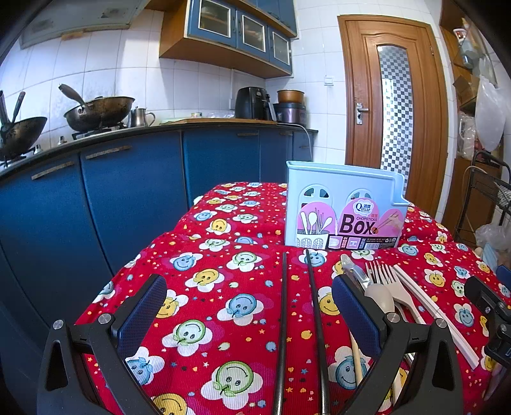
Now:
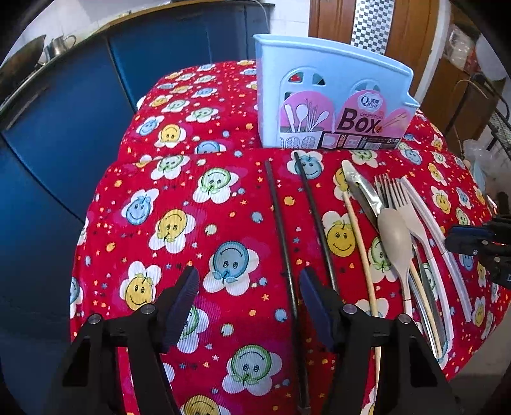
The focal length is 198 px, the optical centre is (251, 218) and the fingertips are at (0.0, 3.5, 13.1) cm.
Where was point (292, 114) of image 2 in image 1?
[305, 219]
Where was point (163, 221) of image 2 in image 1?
[201, 273]
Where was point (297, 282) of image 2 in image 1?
[290, 326]
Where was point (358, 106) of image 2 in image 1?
[354, 212]
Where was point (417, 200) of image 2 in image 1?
[407, 279]
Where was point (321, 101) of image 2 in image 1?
[326, 209]
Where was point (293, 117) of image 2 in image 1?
[306, 222]
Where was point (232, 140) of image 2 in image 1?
[263, 240]
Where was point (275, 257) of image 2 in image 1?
[276, 309]
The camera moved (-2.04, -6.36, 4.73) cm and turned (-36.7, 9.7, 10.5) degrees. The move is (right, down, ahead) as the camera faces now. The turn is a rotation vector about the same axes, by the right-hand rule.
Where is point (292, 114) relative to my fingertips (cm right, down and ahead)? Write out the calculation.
In image 1: (305, 219)
Lens distortion: too large to triangulate
Estimated depth ≈ 15.4 cm
Right of the camera ≈ 3.6 cm
Down from the camera ≈ -9.2 cm
From the fingertips = (right, down, depth) - fingertips = (3.6, -9.2, 15.4) - (0.0, 3.5, 13.1) = (3.6, -12.7, 2.3) cm
If I closed now, would that point be between the fingertips? no
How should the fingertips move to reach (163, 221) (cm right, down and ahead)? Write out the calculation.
In image 1: (201, 273)
Lens distortion: small
Without the rotation = (201, 273) rotated by (36.7, -9.7, -10.5) degrees = (161, 154)
Shift in y = 154 - 221 = -67 px
Pixels from centre = 154 - 218 = -64 px
Depth = (focal length × move down - pixels from centre × move ahead) / shift = (198 × (-6.36) - (-64) × 4.73) / (-67) = (-1259.28 - (-302.72)) / (-67) = -956.56 / (-67) = 14.3 cm
Right of the camera ≈ -6.8 cm
Down from the camera ≈ 0.2 cm
From the fingertips = (right, down, depth) - fingertips = (-6.8, 0.2, 14.3) - (0.0, 3.5, 13.1) = (-6.8, -3.3, 1.2) cm
If I closed now, would that point be between the fingertips? no
